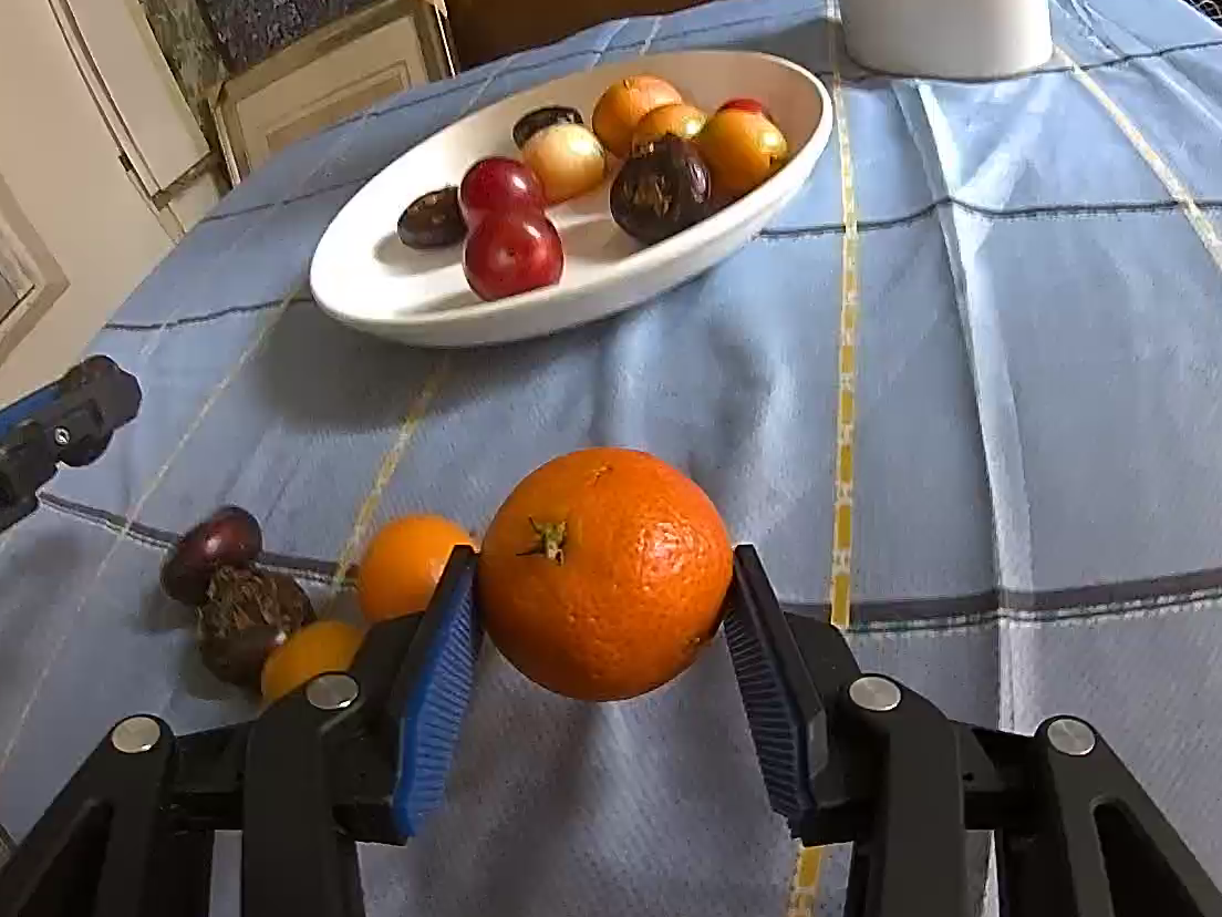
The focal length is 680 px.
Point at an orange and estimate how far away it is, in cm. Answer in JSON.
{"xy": [604, 558], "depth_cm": 9.9}
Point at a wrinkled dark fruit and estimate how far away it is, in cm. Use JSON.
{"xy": [660, 188], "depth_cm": 25.6}
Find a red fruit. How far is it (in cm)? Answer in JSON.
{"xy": [513, 254], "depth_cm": 24.3}
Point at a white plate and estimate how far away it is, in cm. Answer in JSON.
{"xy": [383, 289], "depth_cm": 31.4}
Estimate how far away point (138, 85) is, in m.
1.158
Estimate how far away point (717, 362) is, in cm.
22.2
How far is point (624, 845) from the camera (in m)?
0.122
